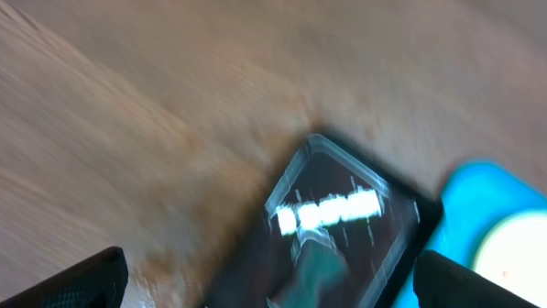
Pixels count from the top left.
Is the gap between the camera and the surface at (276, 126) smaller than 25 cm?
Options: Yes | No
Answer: No
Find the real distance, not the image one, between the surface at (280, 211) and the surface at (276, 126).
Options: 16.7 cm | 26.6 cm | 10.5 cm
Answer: 10.5 cm
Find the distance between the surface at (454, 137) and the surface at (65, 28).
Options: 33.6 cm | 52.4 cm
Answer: 52.4 cm
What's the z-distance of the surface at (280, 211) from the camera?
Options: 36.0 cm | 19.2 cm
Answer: 36.0 cm
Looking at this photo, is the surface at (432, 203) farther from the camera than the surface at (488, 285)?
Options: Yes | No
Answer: Yes
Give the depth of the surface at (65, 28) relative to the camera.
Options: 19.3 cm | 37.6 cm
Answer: 37.6 cm
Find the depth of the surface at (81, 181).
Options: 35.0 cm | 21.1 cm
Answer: 35.0 cm
